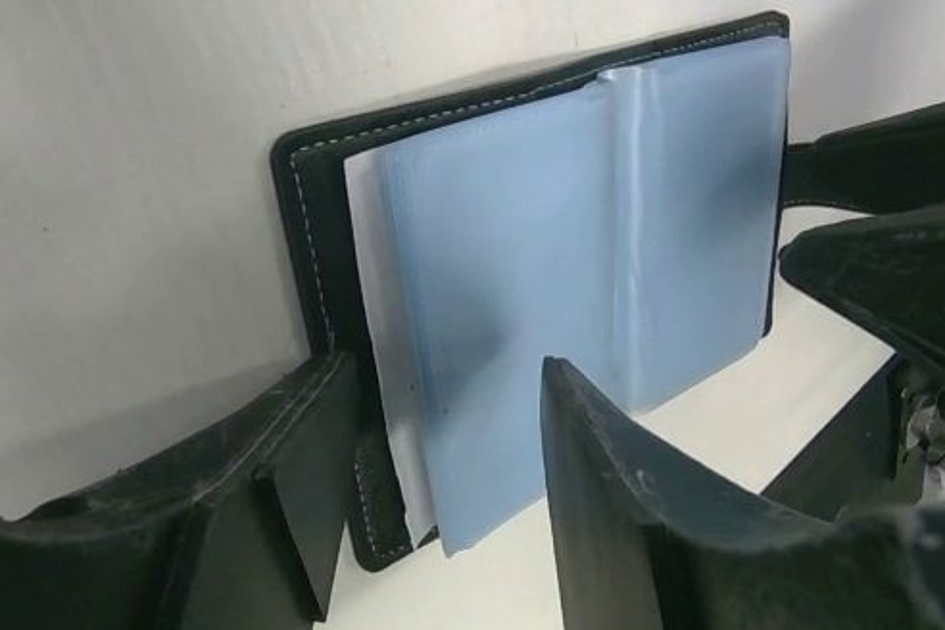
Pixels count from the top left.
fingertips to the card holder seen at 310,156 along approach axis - 2.1cm.
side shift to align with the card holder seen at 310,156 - Left 2.4cm.
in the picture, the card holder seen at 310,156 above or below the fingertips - Above.
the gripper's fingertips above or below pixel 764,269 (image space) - Below.
